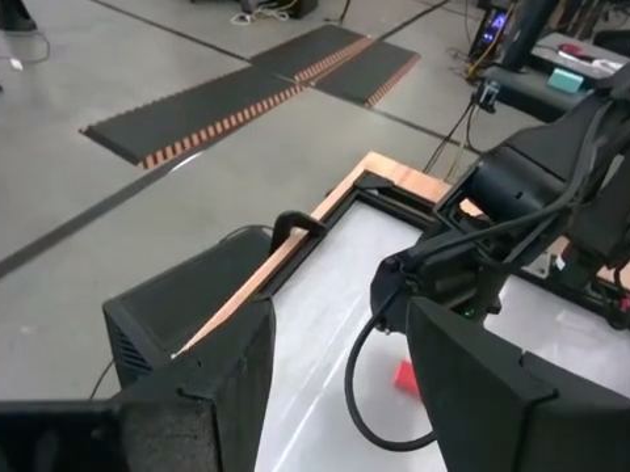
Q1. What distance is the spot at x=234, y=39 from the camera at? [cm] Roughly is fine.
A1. The depth is 337 cm.

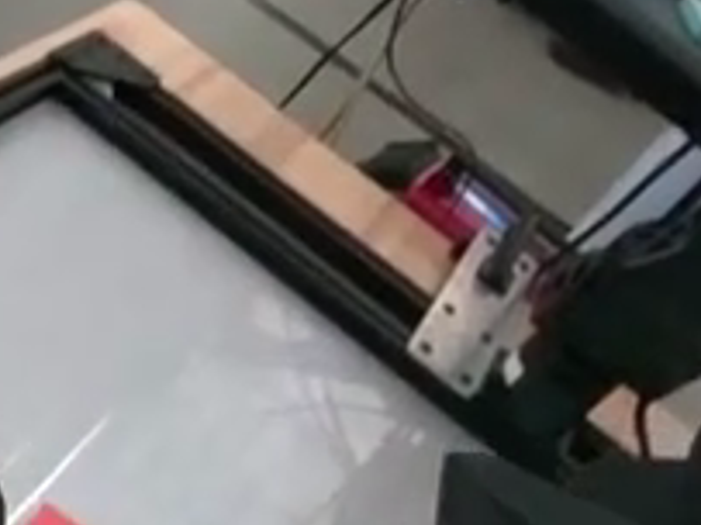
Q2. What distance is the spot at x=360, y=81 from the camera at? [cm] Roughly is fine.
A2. The depth is 281 cm.

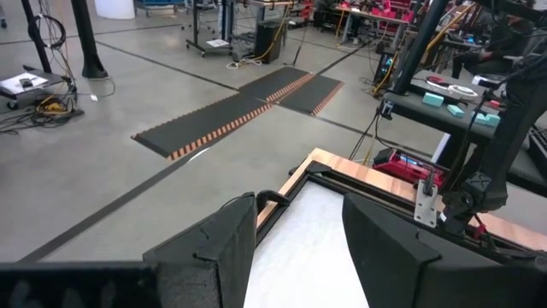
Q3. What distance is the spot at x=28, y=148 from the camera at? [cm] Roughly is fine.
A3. The depth is 202 cm.

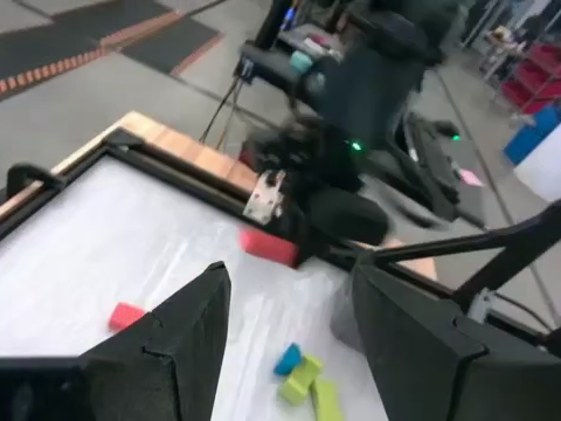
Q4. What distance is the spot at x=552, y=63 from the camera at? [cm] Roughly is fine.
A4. The depth is 485 cm.

